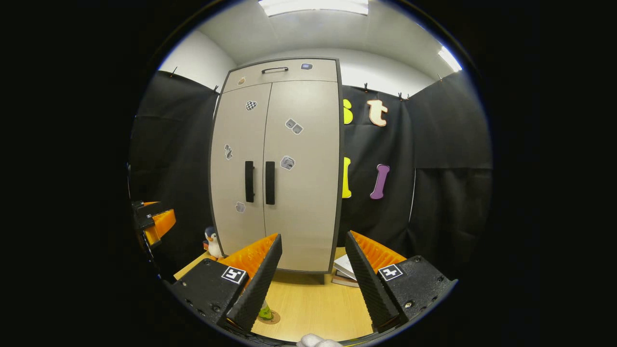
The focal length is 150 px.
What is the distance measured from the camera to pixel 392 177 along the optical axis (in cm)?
102.3

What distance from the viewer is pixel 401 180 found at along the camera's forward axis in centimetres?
101.9

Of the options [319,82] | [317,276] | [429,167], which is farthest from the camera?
[429,167]

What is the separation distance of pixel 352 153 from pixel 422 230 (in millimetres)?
956

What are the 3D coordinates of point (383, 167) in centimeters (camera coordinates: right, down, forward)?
(58.3, -15.5, 101.7)

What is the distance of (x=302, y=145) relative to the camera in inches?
17.43

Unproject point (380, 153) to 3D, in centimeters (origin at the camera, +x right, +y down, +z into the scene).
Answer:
(55.3, -27.6, 100.3)

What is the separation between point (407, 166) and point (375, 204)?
0.453 meters

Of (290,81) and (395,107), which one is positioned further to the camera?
(395,107)

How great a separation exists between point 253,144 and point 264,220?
0.983 feet

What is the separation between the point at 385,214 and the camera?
1068mm

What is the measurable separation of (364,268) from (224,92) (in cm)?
77.1

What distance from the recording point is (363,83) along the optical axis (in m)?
0.916

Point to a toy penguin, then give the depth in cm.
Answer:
(211,243), 56.8 cm

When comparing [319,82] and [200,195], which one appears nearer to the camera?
[319,82]

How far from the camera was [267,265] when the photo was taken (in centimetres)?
9.5

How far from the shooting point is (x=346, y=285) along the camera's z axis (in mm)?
479

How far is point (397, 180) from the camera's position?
1.022m
